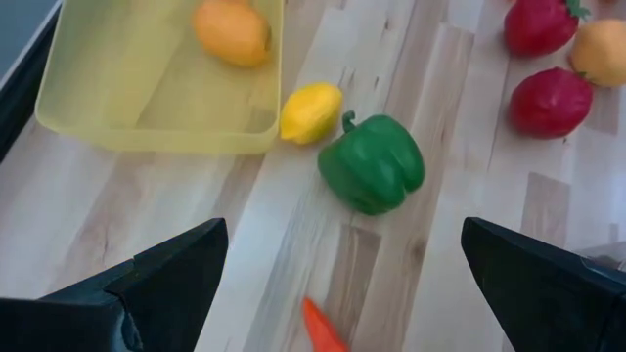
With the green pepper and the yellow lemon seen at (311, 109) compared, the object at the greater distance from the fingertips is the yellow lemon.
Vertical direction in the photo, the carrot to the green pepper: up.
